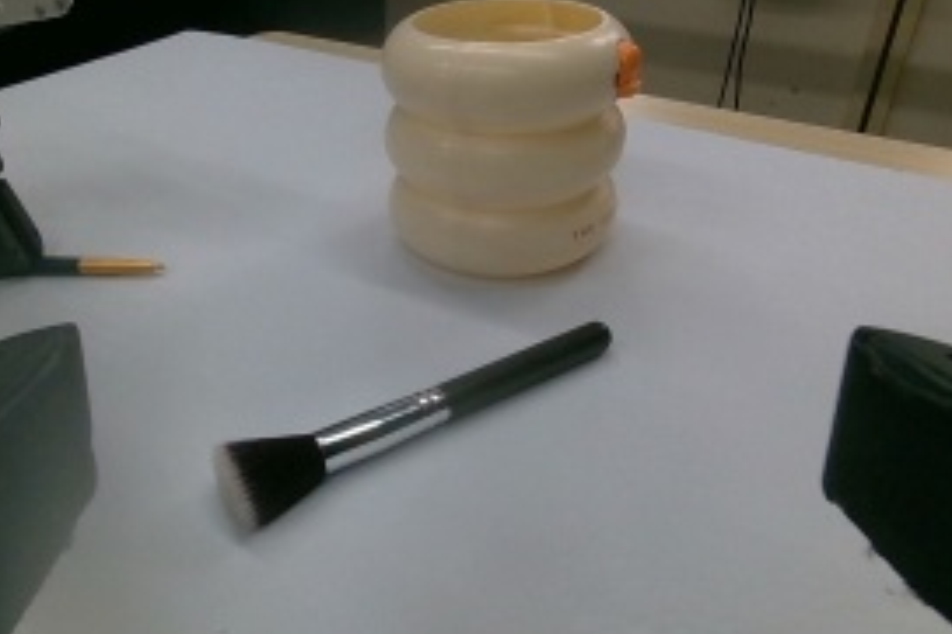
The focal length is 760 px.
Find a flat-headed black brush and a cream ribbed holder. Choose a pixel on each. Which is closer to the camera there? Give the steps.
Flat-headed black brush: pixel (271, 471), depth: about 22.0 cm
Cream ribbed holder: pixel (509, 68), depth: about 27.4 cm
Compare the depths: 22.0 < 27.4
Closer to the camera: flat-headed black brush
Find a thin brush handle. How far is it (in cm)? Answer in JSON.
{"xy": [355, 439], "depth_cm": 23.5}
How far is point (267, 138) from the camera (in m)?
0.481
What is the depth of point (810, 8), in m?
1.339
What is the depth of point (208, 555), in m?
0.213
